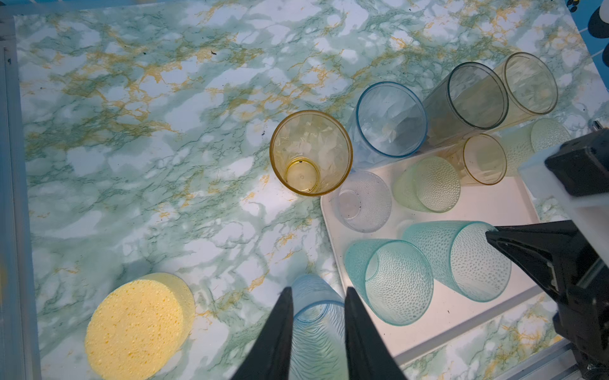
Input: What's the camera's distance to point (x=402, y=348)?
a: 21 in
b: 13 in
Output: b: 13 in
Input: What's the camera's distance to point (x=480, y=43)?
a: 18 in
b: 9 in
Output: a: 18 in
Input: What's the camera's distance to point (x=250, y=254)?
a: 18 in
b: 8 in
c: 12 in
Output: c: 12 in
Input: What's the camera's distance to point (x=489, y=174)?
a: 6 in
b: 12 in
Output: b: 12 in
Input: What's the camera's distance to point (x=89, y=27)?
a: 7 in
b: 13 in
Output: b: 13 in
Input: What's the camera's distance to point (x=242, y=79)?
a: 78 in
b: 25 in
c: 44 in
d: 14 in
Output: d: 14 in
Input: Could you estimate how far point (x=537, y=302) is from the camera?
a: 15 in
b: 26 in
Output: a: 15 in
